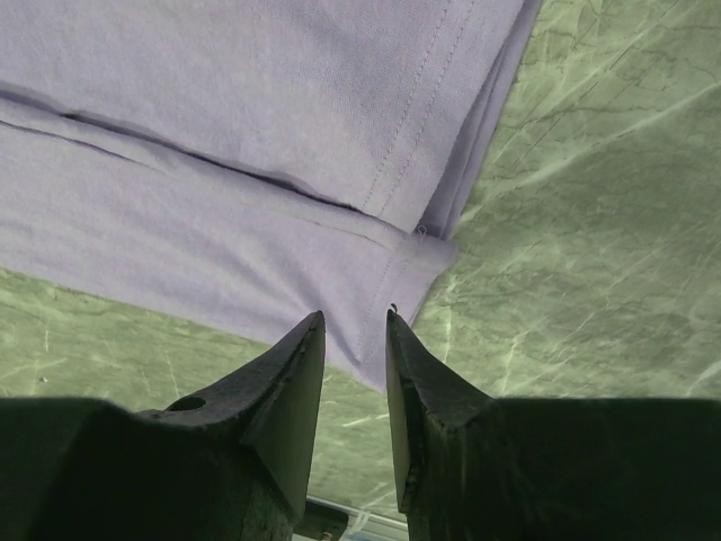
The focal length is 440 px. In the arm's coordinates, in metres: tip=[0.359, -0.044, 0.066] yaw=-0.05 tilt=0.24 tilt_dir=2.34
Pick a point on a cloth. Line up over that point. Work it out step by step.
Cloth: at (163, 121)
Where the gripper would land: (375, 247)
Offset right in the picture ~ -0.086 m
Offset up in the picture ~ 0.043 m
Picture right, in the arm's axes = (cos(yaw), sin(yaw)) = (cos(-0.05), sin(-0.05)) = (0.999, -0.050)
Picture up, in the arm's axes = (-sin(yaw), cos(yaw)) = (0.050, 0.999)
Move = offset right * picture right + offset up * picture up = -0.086 * (0.999, -0.050) + 0.043 * (0.050, 0.999) = (-0.084, 0.047) m
Target = tip + move = (0.359, -0.044) + (-0.084, 0.047) = (0.275, 0.003) m
Distance to move = sqrt((-0.084)**2 + 0.047**2) = 0.096 m
Lined up before the move (within 0.02 m)? 0.096 >= 0.02, so no
